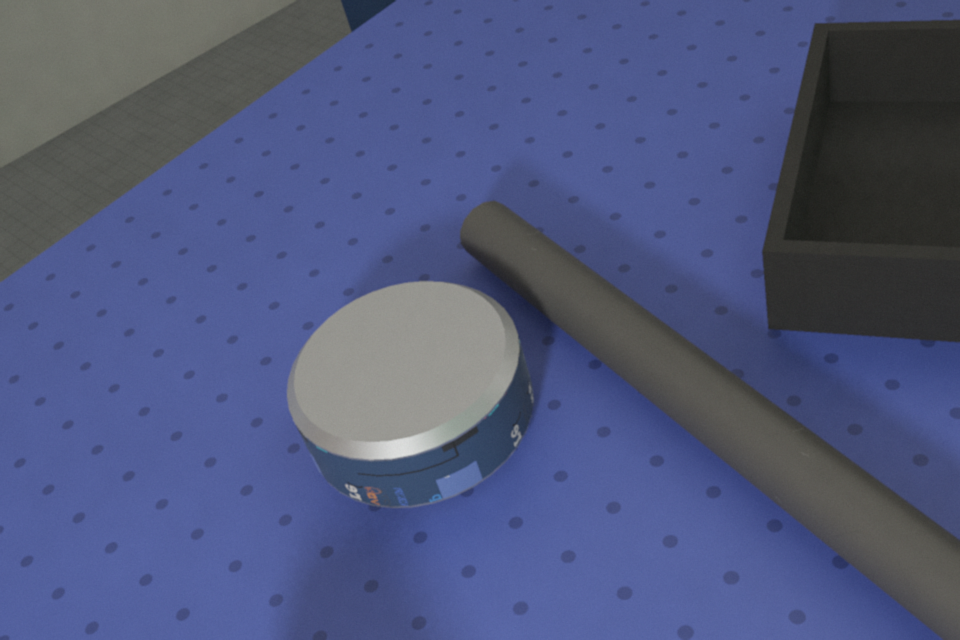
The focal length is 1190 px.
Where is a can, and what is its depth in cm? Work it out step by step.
Pixel: (412, 394)
Edge pixels: (299, 432), (524, 357)
Span in the image = √((524 - 299)² + (432 - 357)²) = 237 px
True span ≈ 8.1 cm
Distance = focal length · true span / span in the image = 1190 · 8.1 / 237 = 40.7 cm
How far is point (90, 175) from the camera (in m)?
2.280
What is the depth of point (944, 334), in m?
0.412
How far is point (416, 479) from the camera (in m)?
0.399
